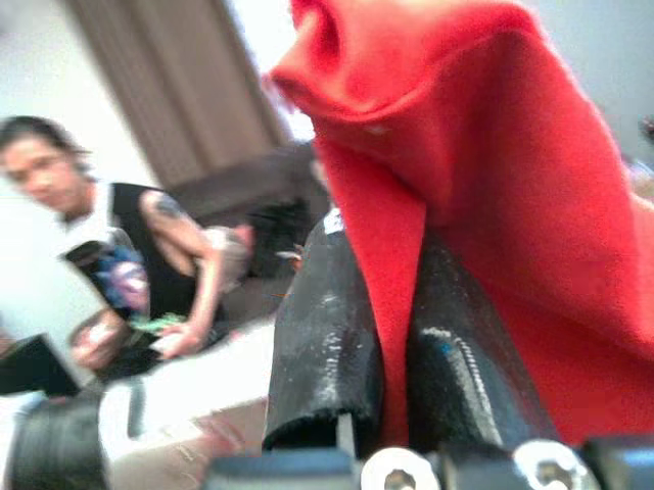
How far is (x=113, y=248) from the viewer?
97.9cm

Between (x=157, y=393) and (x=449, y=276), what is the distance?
0.196m

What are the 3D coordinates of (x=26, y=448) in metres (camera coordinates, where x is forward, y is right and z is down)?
(0.200, -0.147, 0.101)

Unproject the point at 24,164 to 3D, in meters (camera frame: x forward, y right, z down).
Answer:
(0.911, -0.674, -0.168)

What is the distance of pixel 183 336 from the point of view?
945mm

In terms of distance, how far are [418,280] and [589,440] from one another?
0.113 feet

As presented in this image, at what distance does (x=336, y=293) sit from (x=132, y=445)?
0.620 feet

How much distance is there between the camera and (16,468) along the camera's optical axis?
0.644 ft

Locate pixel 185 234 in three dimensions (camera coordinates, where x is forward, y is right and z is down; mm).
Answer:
(1020, -351, -15)

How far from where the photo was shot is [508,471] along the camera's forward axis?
57 mm

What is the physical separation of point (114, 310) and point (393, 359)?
111.6cm

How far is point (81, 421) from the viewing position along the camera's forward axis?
0.674ft

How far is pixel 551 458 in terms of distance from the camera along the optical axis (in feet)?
0.190

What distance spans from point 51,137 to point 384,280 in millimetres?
1112

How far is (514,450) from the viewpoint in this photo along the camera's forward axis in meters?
0.061

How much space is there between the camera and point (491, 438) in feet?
0.211

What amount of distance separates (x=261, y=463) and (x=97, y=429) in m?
0.190

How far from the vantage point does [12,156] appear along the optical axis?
905 mm
